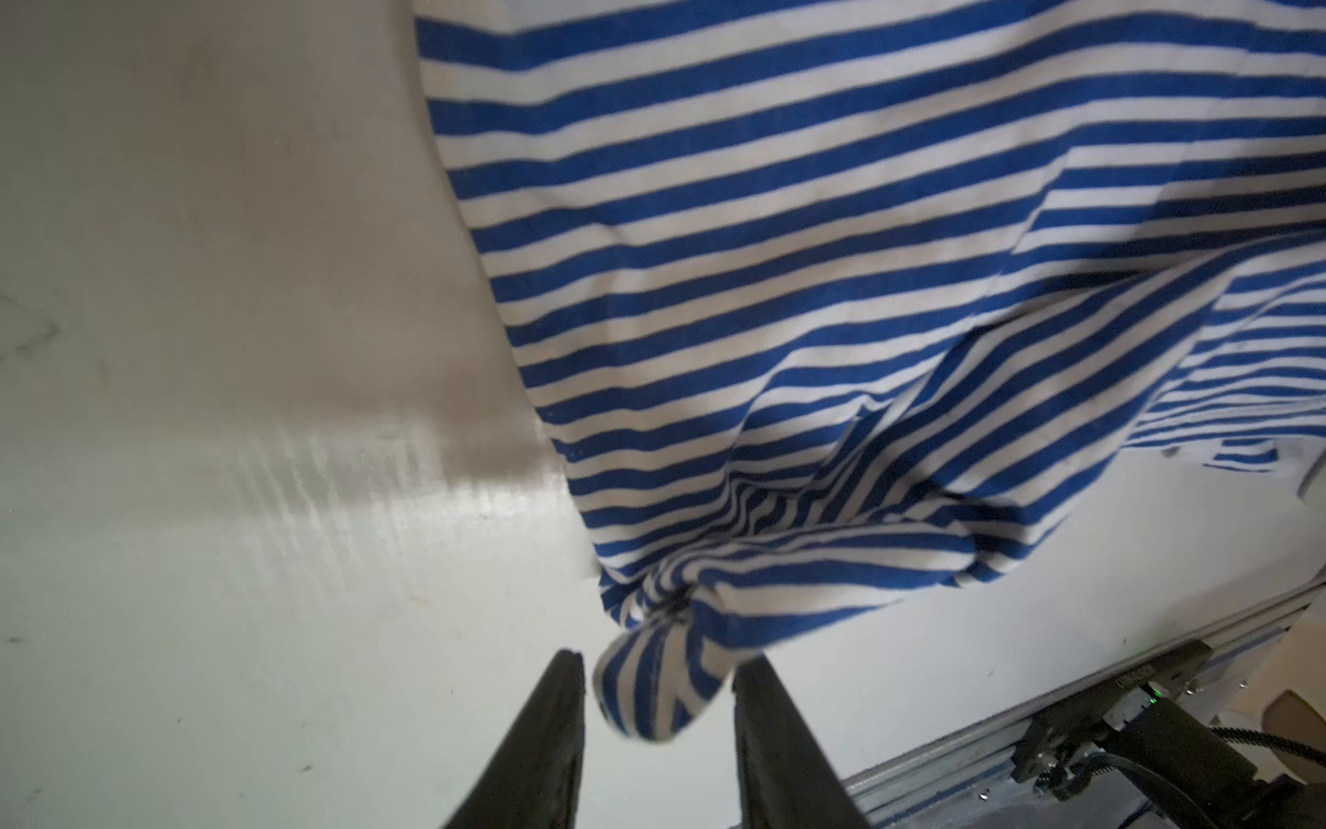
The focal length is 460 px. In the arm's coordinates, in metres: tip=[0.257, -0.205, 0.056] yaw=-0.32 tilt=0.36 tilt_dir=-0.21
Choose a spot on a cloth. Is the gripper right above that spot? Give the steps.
Cloth: pixel (891, 257)
Going straight down, the gripper lands at: (657, 680)
Offset right in the image ≈ 0.058 m
Offset up in the image ≈ 0.073 m
Image right, in the arm's axes = (cos(yaw), sin(yaw)) = (cos(-0.32), sin(-0.32)) = (0.949, -0.315)
Image up, in the arm's axes = (-sin(yaw), cos(yaw)) = (0.315, 0.949)
Move = offset right × image right + offset up × image up = 0.058 × (0.949, -0.315) + 0.073 × (0.315, 0.949) = (0.078, 0.051) m
Target = tip + move = (0.257, -0.205) + (0.078, 0.051) = (0.335, -0.154) m
Length of the move = √(0.078² + 0.051²) = 0.093 m
Lined up (within 0.02 m)? 0.093 ≥ 0.02, so no
